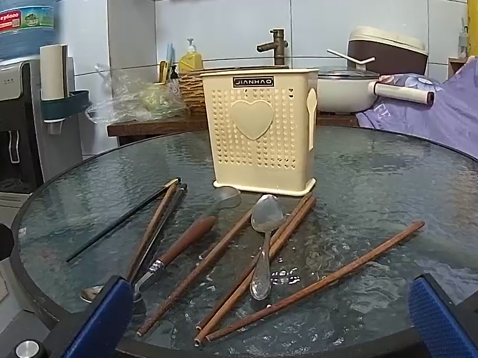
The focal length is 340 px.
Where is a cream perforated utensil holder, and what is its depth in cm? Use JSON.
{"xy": [261, 111], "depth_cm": 40.5}
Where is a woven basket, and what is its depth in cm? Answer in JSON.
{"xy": [190, 81], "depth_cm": 102.3}
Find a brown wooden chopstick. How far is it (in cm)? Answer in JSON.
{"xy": [412, 229], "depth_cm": 32.1}
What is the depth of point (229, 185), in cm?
45.2
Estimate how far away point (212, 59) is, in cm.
137.1
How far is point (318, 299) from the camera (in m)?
0.244
